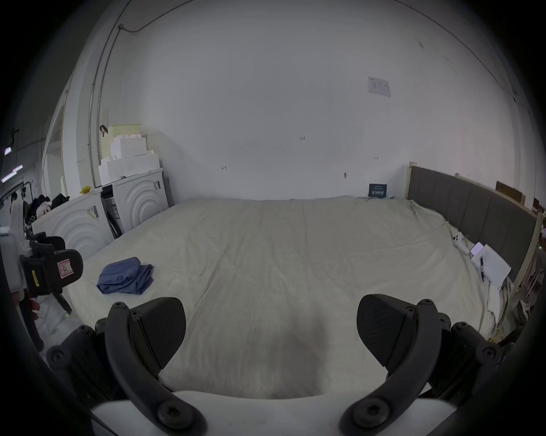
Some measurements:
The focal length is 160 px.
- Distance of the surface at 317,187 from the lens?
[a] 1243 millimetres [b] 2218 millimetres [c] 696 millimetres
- [a]
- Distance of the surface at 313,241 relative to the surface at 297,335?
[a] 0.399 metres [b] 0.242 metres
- [a]
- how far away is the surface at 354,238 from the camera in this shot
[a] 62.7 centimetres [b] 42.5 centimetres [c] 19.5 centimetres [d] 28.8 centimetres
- [a]
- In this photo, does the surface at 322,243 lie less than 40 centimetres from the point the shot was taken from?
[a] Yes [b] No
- [b]
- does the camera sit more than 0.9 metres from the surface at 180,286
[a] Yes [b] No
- [b]
